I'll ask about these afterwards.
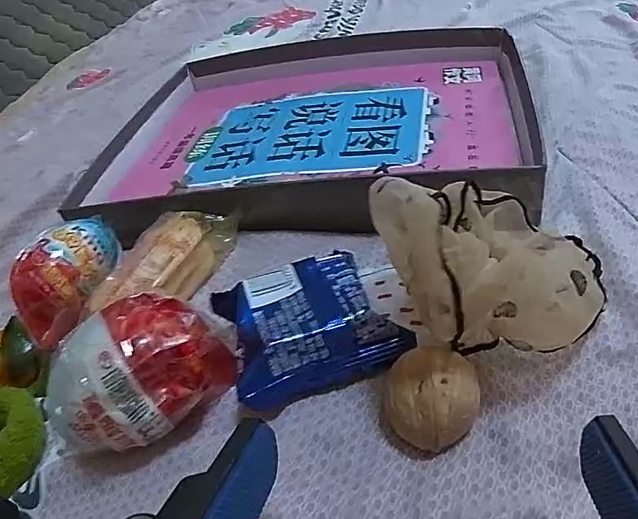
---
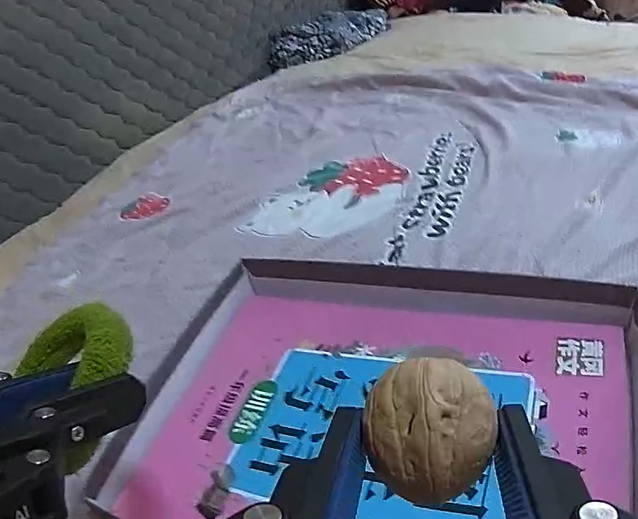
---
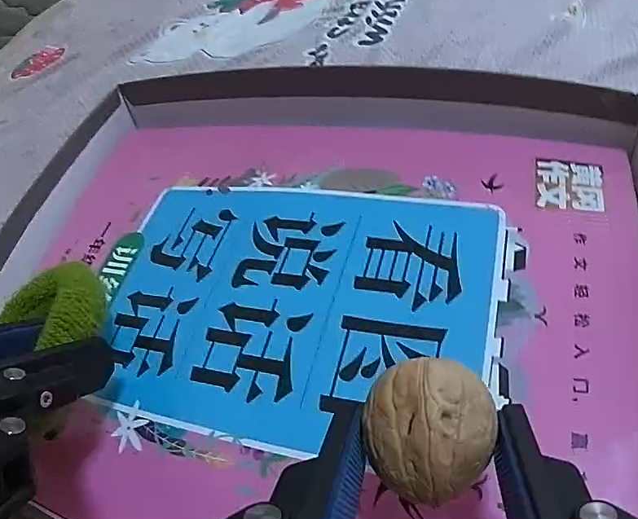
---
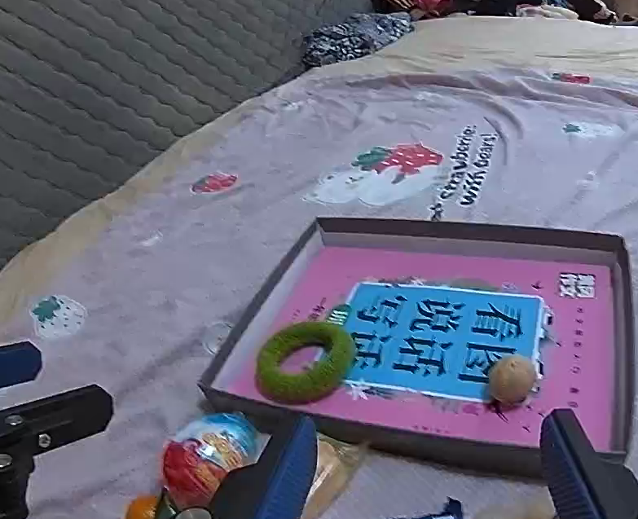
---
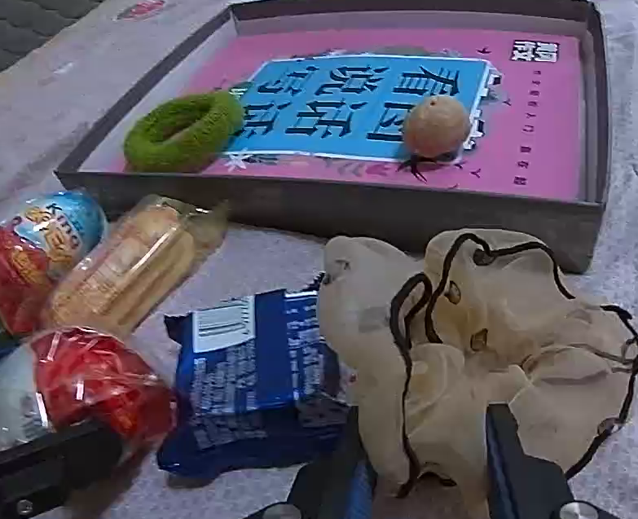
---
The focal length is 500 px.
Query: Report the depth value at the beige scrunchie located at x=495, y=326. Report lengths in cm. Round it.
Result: About 12 centimetres.
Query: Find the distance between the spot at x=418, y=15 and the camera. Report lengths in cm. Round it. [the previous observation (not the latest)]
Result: The spot at x=418, y=15 sits about 161 centimetres away.
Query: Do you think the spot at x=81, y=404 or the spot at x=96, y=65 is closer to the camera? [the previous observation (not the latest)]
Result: Looks like the spot at x=81, y=404.
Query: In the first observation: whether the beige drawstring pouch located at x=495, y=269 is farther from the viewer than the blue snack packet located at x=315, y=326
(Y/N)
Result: N
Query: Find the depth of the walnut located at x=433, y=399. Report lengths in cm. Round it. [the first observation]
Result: Close to 15 centimetres.
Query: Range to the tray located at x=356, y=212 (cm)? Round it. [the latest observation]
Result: I'd estimate 20 centimetres.
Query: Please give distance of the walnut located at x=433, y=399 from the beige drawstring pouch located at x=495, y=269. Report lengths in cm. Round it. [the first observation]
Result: 5 centimetres or so.
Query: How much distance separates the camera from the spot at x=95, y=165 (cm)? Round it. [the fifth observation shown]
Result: The camera is 31 centimetres from the spot at x=95, y=165.
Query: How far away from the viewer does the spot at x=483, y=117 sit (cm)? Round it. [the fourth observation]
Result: 70 centimetres, roughly.
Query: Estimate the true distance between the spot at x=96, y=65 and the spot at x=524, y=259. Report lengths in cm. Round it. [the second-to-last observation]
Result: 82 centimetres or so.
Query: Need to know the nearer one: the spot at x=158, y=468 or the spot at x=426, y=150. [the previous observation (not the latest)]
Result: The spot at x=158, y=468 is nearer.
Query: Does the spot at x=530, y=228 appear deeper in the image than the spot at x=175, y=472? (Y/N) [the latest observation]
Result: Y
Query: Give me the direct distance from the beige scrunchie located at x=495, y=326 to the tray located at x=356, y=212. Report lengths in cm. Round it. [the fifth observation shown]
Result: Looks like 10 centimetres.
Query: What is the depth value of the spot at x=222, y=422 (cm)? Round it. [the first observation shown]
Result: Close to 18 centimetres.
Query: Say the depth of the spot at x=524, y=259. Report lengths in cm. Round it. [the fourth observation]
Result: It's about 42 centimetres away.
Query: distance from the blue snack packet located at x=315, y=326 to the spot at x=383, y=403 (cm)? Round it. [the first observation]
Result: Estimated: 4 centimetres.
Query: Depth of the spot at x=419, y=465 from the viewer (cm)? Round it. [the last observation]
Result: Close to 10 centimetres.
